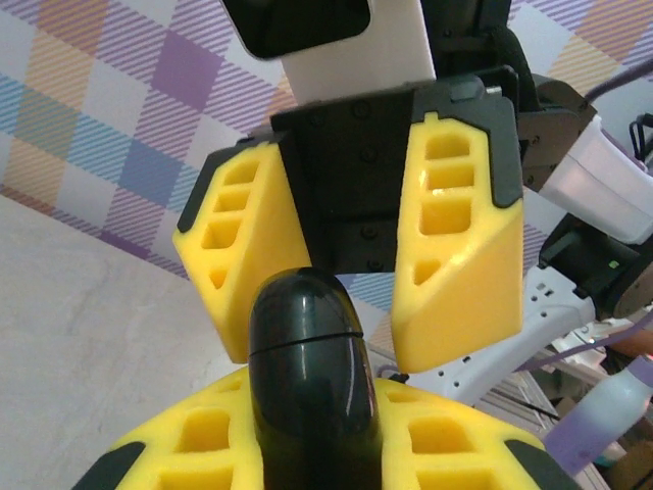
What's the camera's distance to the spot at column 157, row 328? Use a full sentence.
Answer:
From the lens, the spot at column 157, row 328 is about 542 mm away.
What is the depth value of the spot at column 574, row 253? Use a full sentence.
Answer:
The camera is separated from the spot at column 574, row 253 by 396 mm.
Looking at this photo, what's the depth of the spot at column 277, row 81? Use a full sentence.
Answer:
The photo places the spot at column 277, row 81 at a depth of 610 mm.
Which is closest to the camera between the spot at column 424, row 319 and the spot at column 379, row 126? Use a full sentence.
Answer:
Comparing the spot at column 424, row 319 and the spot at column 379, row 126, the smaller distance from the camera belongs to the spot at column 424, row 319.
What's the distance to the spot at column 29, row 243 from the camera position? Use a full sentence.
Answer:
The estimated depth of the spot at column 29, row 243 from the camera is 562 mm.
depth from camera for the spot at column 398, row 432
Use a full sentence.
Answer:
Measured from the camera, the spot at column 398, row 432 is 62 mm away.
